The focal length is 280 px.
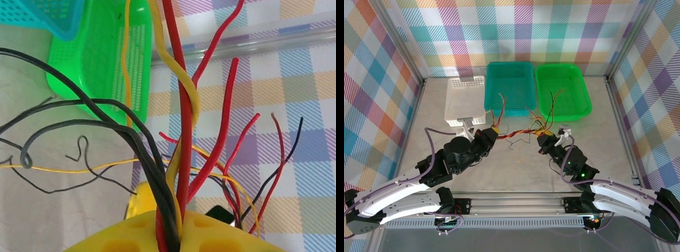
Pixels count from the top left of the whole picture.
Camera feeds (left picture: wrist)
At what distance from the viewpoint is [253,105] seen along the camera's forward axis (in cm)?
82.5

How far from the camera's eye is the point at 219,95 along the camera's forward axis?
2.857 feet

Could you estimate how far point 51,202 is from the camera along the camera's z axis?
46.5cm

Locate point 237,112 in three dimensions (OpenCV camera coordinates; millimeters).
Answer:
(209, -41, 832)

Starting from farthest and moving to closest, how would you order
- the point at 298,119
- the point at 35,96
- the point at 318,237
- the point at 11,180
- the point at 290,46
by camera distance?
the point at 290,46 > the point at 298,119 > the point at 318,237 > the point at 35,96 > the point at 11,180

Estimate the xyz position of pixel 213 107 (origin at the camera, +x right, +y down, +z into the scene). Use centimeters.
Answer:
(14.1, -5.7, 86.2)

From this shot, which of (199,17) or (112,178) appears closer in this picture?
(112,178)

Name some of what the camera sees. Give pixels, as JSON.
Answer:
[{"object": "green basket", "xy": [87, 57]}]

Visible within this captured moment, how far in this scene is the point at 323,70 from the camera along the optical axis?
0.79m

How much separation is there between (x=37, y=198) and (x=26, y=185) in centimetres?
3.2

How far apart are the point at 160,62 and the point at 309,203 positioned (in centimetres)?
62.1

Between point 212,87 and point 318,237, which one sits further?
point 212,87

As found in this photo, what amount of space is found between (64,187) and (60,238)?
0.282ft

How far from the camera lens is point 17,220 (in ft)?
1.31

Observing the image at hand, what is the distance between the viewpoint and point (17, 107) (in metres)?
0.41

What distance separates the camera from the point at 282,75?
2.727 feet

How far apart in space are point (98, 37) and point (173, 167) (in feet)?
2.05

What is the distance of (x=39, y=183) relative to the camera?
446mm
